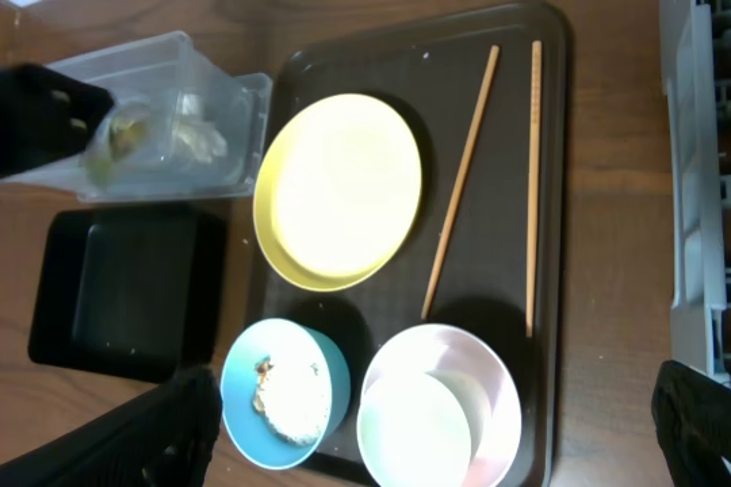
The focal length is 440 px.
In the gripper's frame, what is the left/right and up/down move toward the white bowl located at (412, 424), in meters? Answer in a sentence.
The alignment correction needed for the white bowl located at (412, 424) in the gripper's own frame is 0.010 meters left and 0.144 meters down.
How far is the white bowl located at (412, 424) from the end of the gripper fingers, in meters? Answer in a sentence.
The gap between the jaw tips and the white bowl located at (412, 424) is about 0.193 meters.
